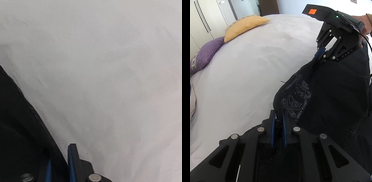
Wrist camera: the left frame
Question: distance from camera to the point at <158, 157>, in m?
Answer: Around 0.158 m.

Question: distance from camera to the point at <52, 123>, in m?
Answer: Around 0.157 m.

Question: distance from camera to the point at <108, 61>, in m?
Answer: Around 0.197 m.

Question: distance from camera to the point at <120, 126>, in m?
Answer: Around 0.166 m.

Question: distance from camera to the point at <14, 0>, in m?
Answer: Around 0.235 m.

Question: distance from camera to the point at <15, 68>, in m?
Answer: Around 0.177 m.

